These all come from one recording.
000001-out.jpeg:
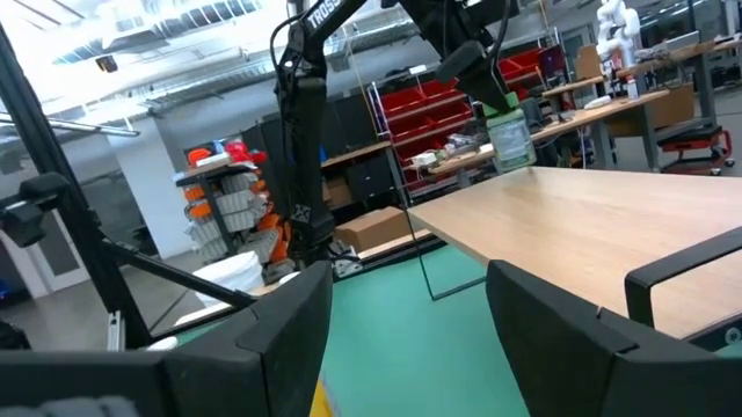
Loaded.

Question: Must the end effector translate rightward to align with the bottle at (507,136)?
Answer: Yes

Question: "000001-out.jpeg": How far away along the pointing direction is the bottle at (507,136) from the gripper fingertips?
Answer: 386 mm

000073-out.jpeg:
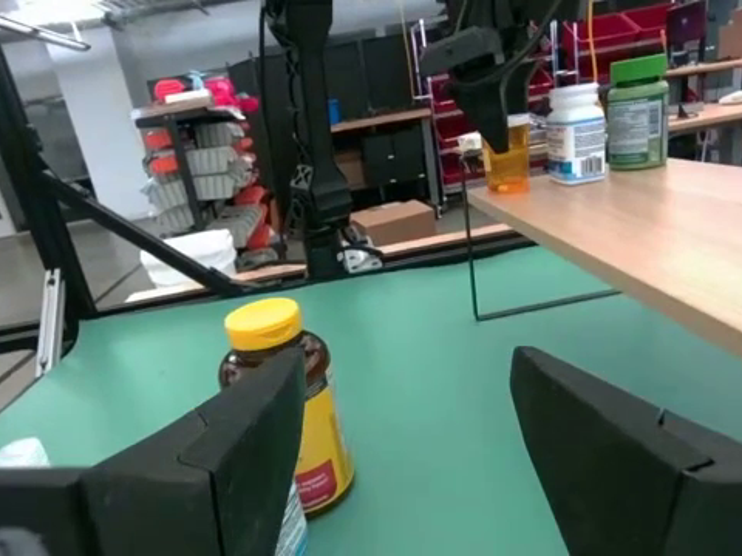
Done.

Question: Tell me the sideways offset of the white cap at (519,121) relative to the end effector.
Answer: Right: 129 mm

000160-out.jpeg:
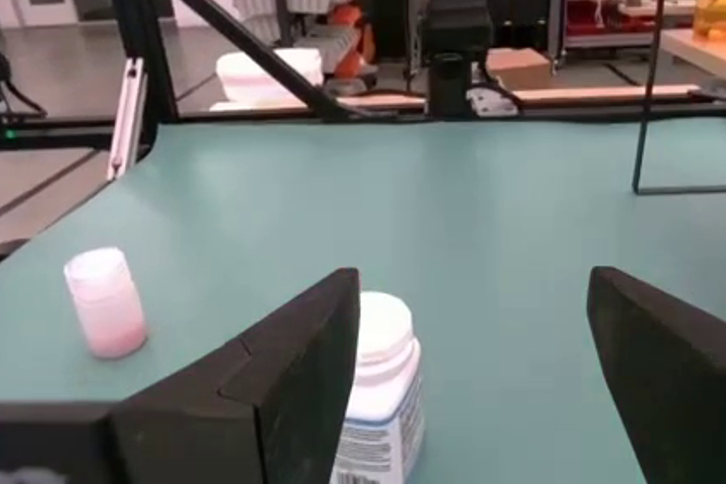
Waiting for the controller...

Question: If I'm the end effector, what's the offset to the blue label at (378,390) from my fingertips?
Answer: Left: 27 mm, then down: 98 mm, then forward: 86 mm

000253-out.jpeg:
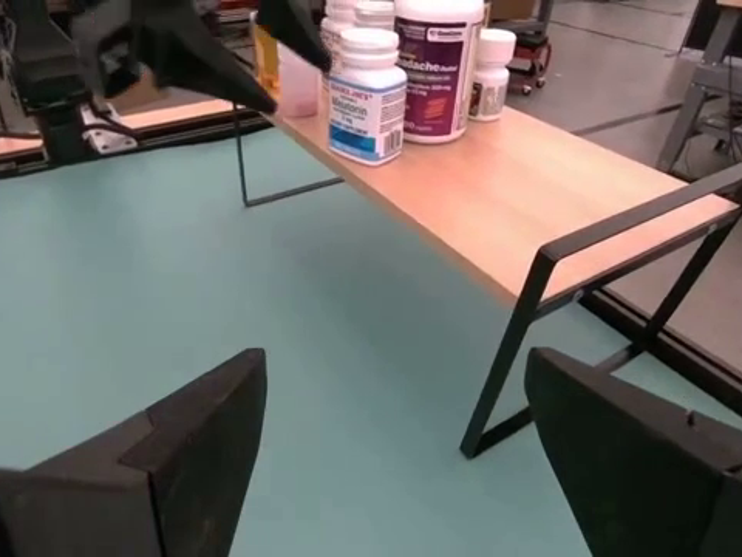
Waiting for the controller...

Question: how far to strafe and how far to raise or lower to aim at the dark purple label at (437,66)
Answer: Right: 52 mm, then up: 73 mm

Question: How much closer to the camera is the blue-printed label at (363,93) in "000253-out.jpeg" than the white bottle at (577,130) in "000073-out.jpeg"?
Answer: 62 mm

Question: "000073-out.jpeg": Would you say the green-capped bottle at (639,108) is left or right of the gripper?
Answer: Right

